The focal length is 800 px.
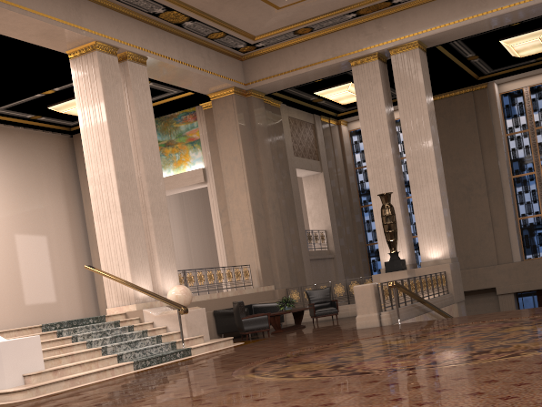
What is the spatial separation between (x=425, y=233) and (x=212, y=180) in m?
6.17

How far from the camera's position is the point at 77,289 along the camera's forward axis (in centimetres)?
2279

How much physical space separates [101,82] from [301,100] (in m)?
9.74

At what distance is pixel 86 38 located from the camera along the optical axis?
1600 centimetres

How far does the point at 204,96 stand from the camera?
21902 mm

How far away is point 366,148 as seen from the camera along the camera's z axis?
67.3 feet

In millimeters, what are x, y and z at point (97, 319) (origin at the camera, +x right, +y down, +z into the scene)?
(-3292, 2182, 14956)

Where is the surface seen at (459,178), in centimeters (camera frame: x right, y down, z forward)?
(600, -77, 2620)

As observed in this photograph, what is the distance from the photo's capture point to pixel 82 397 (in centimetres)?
952

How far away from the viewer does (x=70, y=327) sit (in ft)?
46.7

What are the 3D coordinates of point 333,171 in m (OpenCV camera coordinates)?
(2.05, -1.02, 26.98)

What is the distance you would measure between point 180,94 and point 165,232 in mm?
5816

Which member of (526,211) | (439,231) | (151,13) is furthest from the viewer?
(526,211)

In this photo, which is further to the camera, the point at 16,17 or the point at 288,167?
the point at 288,167

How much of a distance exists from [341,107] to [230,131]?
21.3ft

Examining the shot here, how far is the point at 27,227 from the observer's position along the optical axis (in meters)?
21.5

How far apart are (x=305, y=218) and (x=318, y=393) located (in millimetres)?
22460

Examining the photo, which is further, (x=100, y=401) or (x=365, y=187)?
(x=365, y=187)

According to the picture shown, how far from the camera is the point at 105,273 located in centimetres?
1525

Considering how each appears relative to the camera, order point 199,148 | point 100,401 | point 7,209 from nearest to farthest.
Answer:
point 100,401 → point 7,209 → point 199,148

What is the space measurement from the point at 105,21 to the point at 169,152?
6.98 metres

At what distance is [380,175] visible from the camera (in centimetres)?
2034

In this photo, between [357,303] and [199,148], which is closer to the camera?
[357,303]
